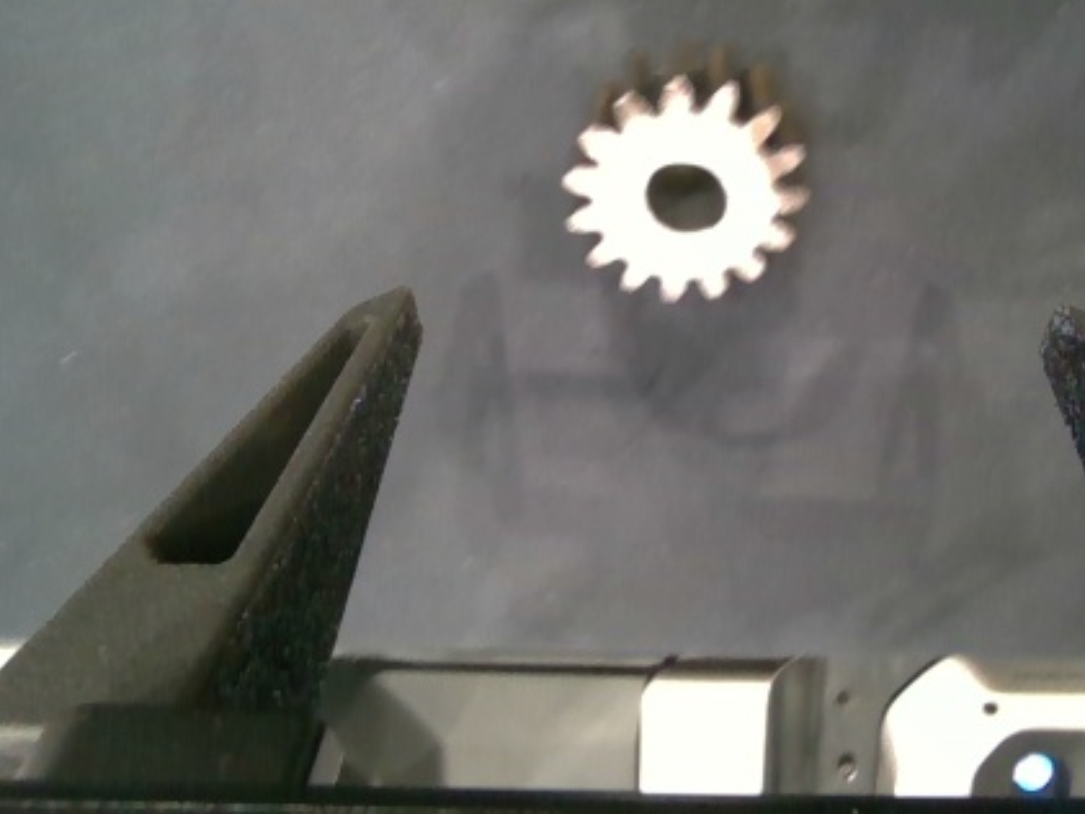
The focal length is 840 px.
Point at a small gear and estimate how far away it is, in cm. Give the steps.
Location: (666, 135)
Opposite edges: (673, 78), (696, 283)
Span in pixels = √((696 - 673)² + (283 - 78)²) = 206 px
Actual span ≈ 3.7 cm
Distance from the camera = focal length × actual span / span in pixels = 840 × 3.7 / 206 = 15.1 cm
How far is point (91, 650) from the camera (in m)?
0.066
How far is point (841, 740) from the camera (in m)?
0.383
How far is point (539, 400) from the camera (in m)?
0.205
